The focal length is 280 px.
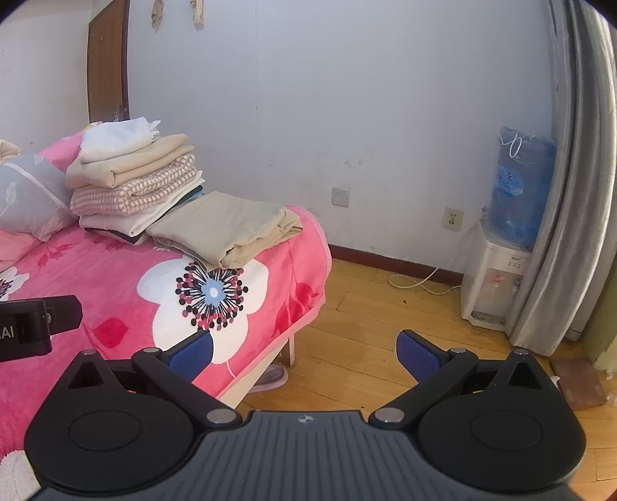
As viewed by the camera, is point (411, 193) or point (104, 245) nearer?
point (104, 245)

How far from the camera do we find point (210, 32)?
1.129 meters

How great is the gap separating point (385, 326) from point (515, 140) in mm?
795

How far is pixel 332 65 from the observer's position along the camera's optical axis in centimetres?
101.8

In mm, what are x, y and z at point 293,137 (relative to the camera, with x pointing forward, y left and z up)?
(1256, 61, 598)

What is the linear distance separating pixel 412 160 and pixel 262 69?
832 millimetres

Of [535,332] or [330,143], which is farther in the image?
[330,143]

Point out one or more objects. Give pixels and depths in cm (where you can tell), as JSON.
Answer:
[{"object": "grey curtain", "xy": [571, 174]}, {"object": "yellow wooden plank floor", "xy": [386, 316], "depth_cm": 106.8}]

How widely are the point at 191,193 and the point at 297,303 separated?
1.122 ft

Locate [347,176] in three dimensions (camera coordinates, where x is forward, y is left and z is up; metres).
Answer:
(1.237, -0.182, 0.395)

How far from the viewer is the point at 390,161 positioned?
1.125 m

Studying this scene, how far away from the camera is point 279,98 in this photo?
3.902 feet

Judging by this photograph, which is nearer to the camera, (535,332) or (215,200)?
(215,200)

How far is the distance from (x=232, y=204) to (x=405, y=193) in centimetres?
82.4

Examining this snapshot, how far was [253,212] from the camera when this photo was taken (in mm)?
553

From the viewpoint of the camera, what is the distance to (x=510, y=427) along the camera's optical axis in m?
0.044

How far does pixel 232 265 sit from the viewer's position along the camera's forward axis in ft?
1.417

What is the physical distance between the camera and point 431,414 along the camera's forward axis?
55mm
